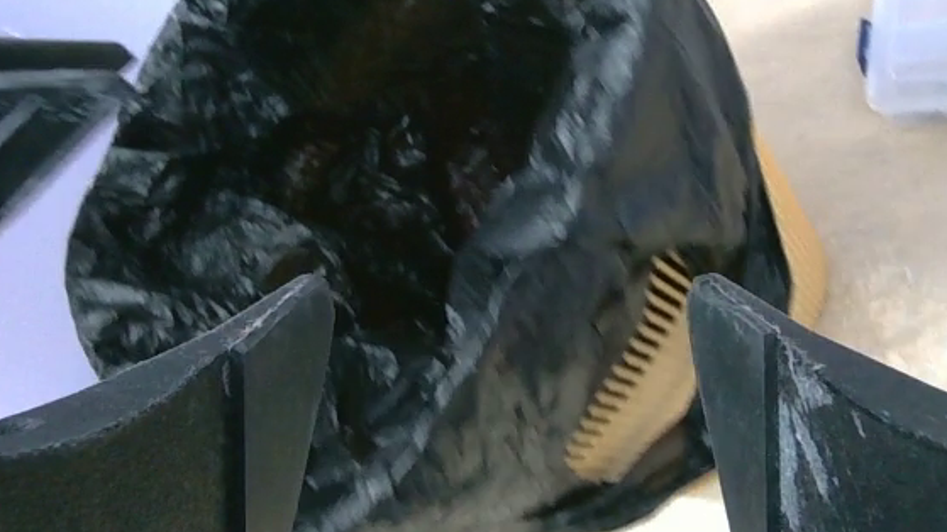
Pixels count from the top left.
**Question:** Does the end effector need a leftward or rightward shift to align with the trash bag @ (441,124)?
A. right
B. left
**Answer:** B

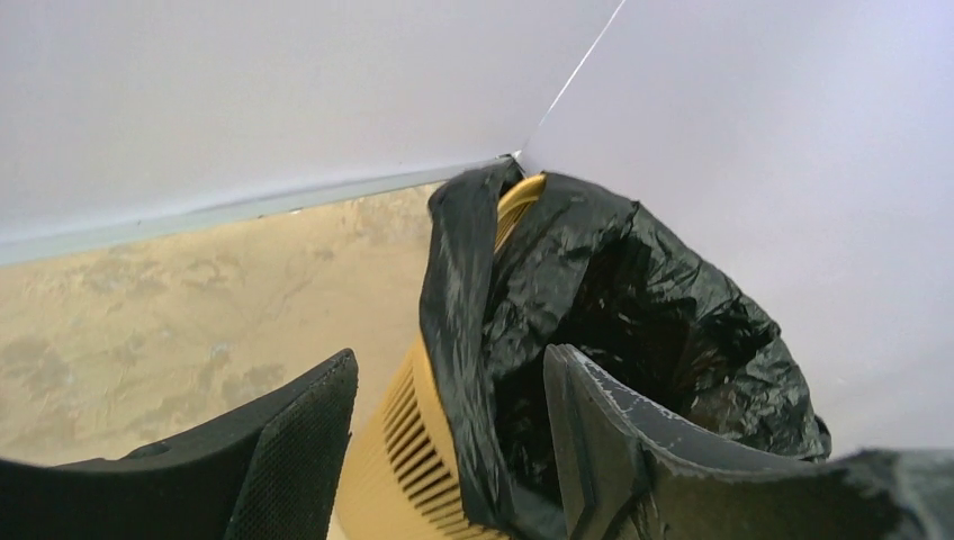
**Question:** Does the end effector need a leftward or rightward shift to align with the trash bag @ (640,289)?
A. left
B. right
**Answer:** B

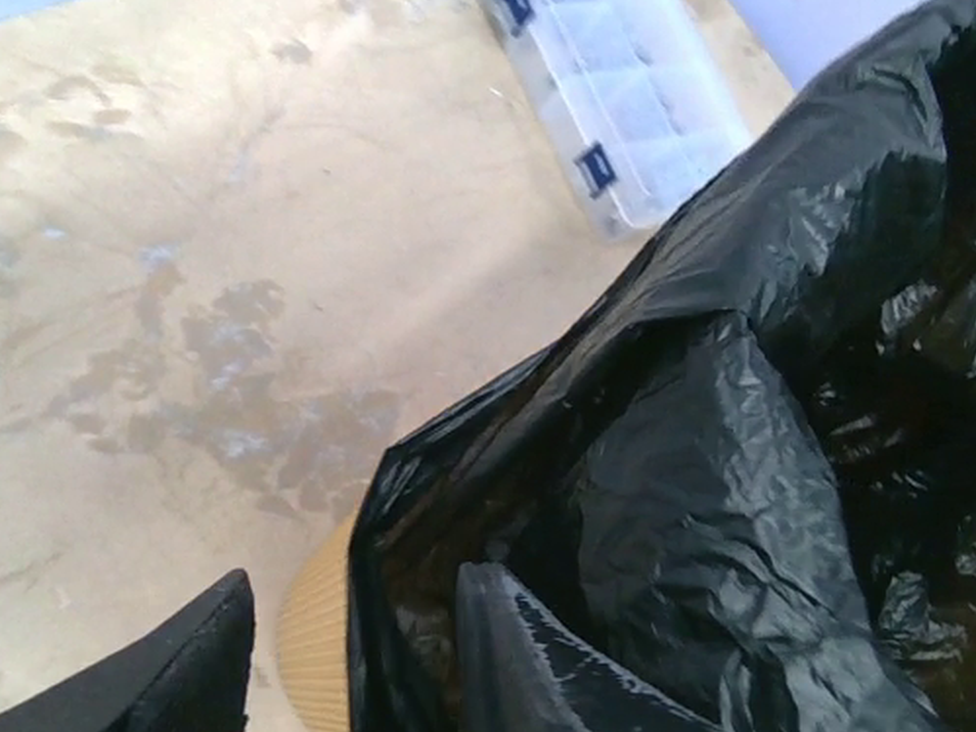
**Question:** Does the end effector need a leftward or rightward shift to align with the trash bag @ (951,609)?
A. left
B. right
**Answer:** B

